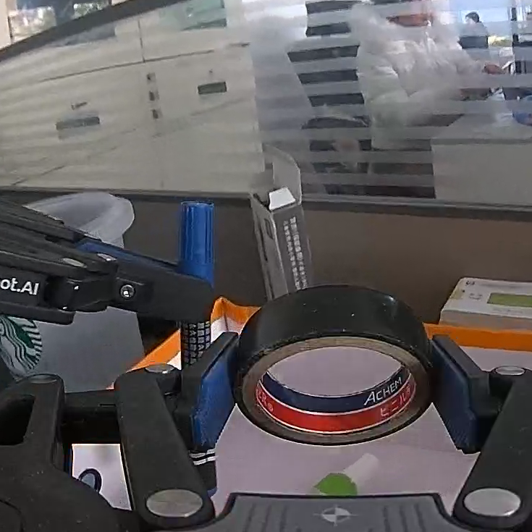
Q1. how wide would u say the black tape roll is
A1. about 4.6 cm

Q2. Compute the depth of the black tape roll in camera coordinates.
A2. about 12.3 cm

